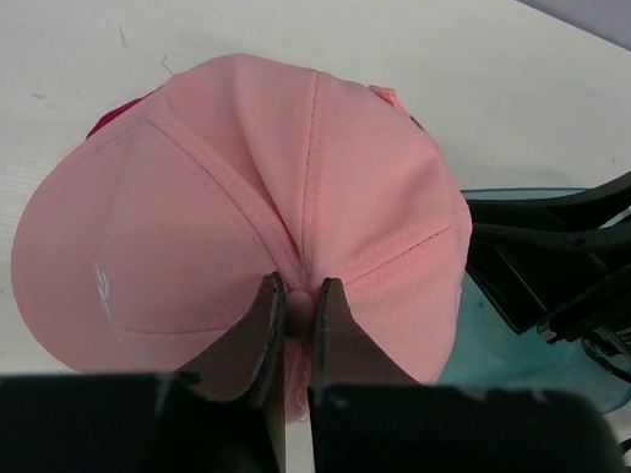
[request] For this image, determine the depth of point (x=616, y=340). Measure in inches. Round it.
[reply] 11 in
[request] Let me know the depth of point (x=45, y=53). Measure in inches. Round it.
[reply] 16 in
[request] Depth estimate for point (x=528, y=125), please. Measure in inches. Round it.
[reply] 24 in
